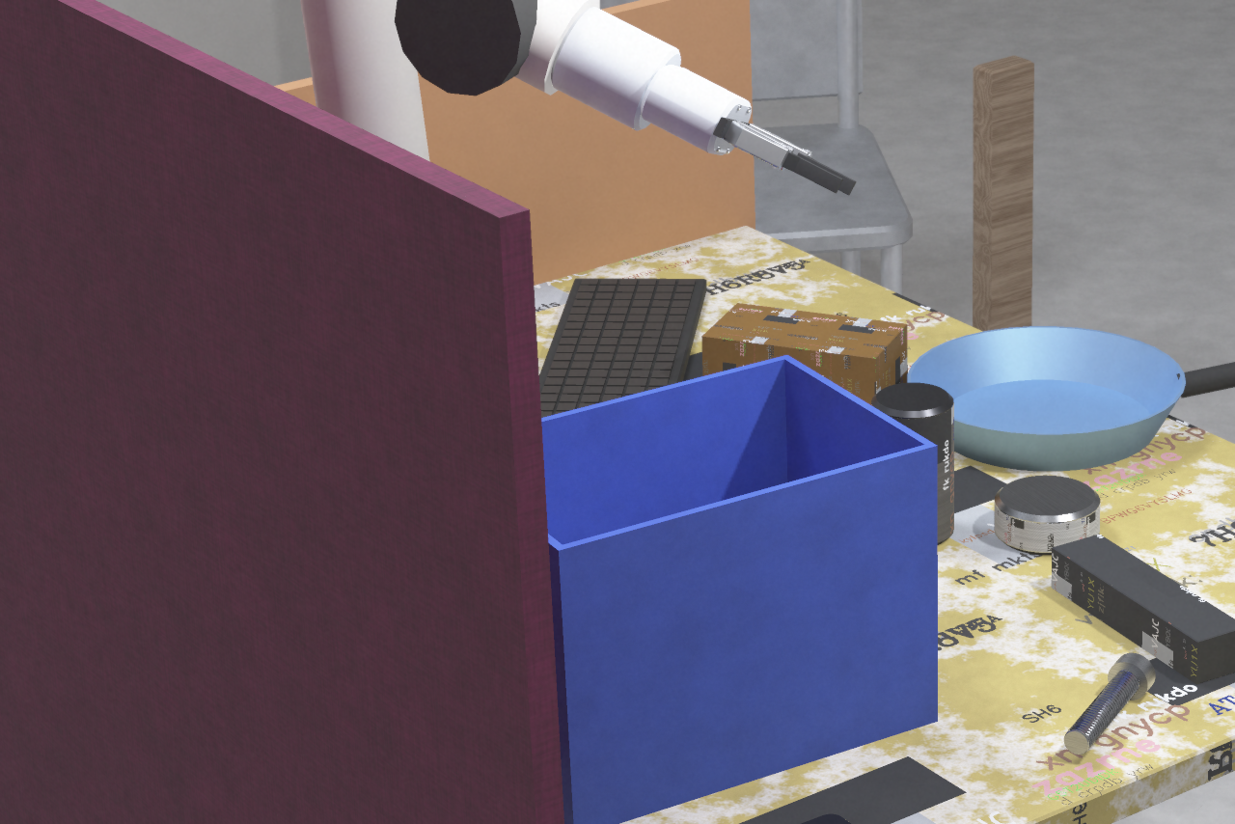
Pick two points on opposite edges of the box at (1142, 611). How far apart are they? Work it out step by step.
True span ≈ 5.6 cm
Endpoints: (1126, 636), (1165, 576)
Span in the image = √((1165 − 1126)² + (636 − 576)²) = 72 px
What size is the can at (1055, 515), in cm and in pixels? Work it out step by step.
True span ≈ 8.4 cm
Endpoints: (994, 515), (1099, 515)
Span in the image = 1099 − 994 = 105 px
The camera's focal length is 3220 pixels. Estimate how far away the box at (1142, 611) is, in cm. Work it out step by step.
Distance from the camera = focal length × true span / span in the image = 3220 × 5.6 / 72 = 250.4 cm
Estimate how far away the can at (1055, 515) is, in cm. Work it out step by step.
Distance from the camera = focal length × true span / span in the image = 3220 × 8.4 / 105 = 257.6 cm
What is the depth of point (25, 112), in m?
2.321
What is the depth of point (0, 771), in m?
2.758
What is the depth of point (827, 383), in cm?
236.2
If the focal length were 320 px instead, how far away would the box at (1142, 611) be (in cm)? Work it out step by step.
Distance from the camera = focal length × true span / span in the image = 320 × 5.6 / 72 = 24.9 cm
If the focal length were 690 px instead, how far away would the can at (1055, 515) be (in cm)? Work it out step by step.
Distance from the camera = focal length × true span / span in the image = 690 × 8.4 / 105 = 55.2 cm
